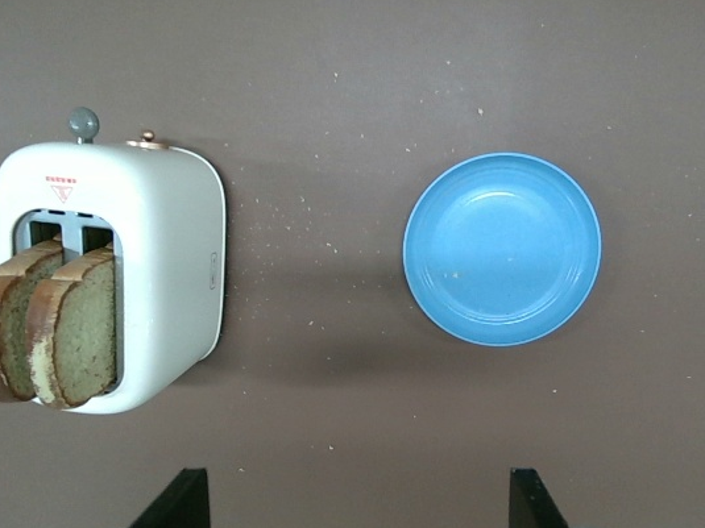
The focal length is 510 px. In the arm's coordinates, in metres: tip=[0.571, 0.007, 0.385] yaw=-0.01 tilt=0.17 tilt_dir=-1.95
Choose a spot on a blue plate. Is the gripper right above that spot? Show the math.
Blue plate: at (501, 241)
Spot straight below the gripper: (404, 258)
Error right in the image ≈ 0.100 m
Error up in the image ≈ 0.013 m
Image right, in the arm's axes = (cos(yaw), sin(yaw)) = (cos(-0.01), sin(-0.01)) = (1.000, -0.010)
Image up, in the arm's axes = (-sin(yaw), cos(yaw)) = (0.010, 1.000)
Move = error right × image right + error up × image up = 0.100 × (1.000, -0.010) + 0.013 × (0.010, 1.000) = (0.100, 0.012) m
Target = tip + move = (0.571, 0.007) + (0.100, 0.012) = (0.671, 0.019) m
Distance to move = √(0.100² + 0.012²) = 0.101 m
Lined up (within 0.02 m)? 0.101 ≥ 0.02, so no
